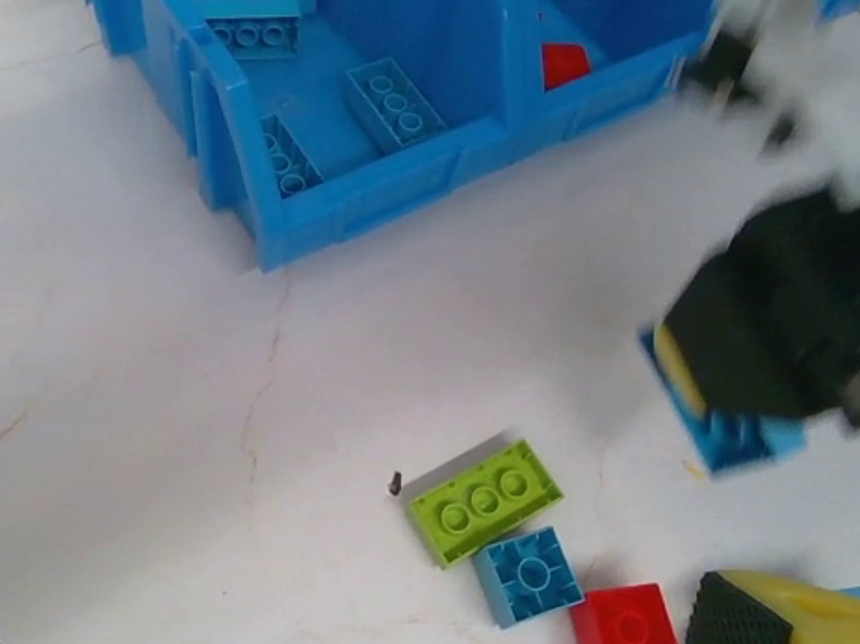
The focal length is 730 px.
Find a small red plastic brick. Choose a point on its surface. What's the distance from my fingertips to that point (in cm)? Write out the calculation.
Where the fingertips would meet: at (336, 610), depth ≈ 9.4 cm
Small red plastic brick: at (623, 626), depth ≈ 28.9 cm
Ahead = object depth - fingertip depth = 28.9 - 9.4 = 19.5 cm
Right of the fingertips ≈ 11.8 cm
Down from the fingertips ≈ 8.0 cm
Total distance = √(ahead² + right² + down²) = √(19.5² + 11.8² + 8.0²) = 24.2 cm
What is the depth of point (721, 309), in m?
0.232
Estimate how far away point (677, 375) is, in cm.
26.1
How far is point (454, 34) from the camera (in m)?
0.373
